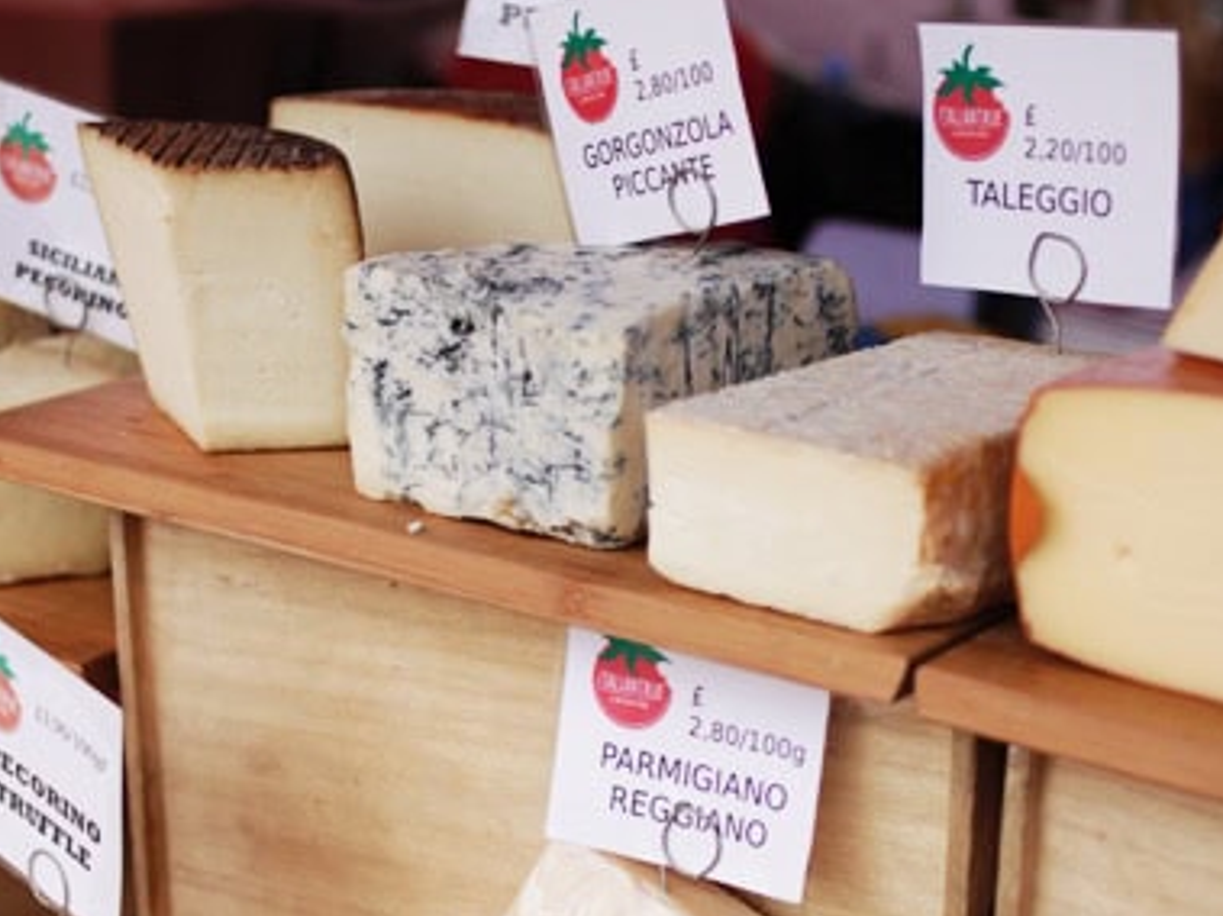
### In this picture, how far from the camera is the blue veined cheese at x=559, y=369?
4.5 ft.

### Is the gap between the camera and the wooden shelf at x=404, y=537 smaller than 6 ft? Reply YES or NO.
YES.

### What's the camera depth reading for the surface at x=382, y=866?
5.0 ft.

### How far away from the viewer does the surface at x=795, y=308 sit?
4.7 ft.

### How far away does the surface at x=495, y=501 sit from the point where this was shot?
4.6 ft.

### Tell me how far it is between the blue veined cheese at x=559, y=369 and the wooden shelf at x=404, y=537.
0.3 ft.

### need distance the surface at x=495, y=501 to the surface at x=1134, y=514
0.9 ft.

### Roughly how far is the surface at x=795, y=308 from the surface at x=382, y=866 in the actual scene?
1.0 ft.

